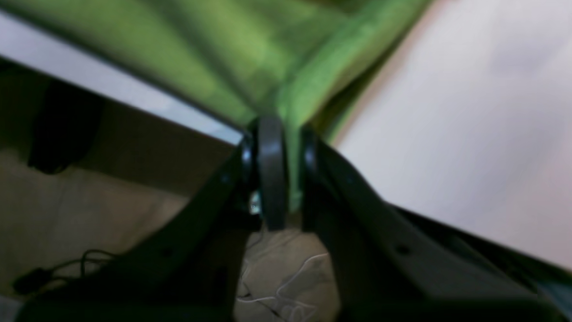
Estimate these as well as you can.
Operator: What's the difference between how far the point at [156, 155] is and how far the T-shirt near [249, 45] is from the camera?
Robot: Around 75.2 centimetres.
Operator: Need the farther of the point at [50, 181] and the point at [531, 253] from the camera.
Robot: The point at [50, 181].
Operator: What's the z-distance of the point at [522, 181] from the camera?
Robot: Around 18.2 centimetres.
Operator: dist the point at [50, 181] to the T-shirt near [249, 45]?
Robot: Around 100.4 centimetres.
